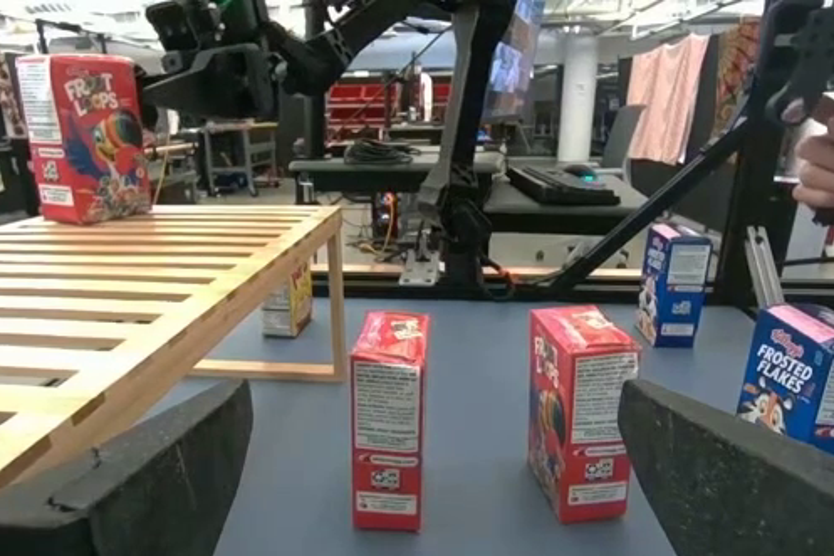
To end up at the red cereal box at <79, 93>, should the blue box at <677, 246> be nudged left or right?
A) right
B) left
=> B)
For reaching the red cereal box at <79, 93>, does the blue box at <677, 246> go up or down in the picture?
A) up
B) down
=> A)
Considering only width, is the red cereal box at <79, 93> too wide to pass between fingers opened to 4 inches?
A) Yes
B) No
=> B)
